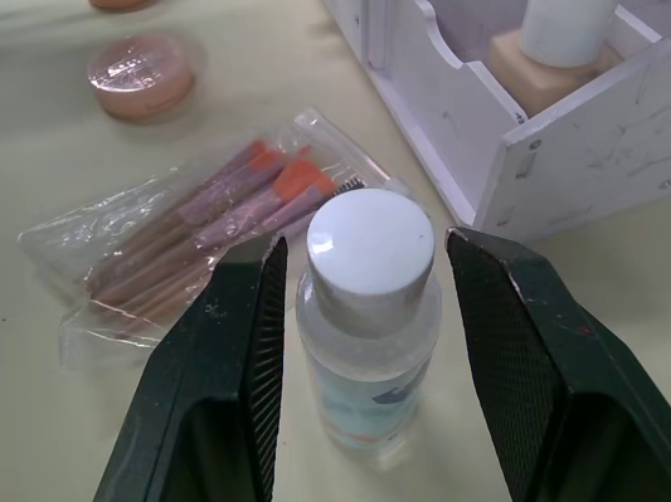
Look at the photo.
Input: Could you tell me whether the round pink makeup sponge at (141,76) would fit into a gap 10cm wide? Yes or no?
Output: Yes.
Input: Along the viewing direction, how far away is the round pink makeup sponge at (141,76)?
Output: Around 26.3cm.
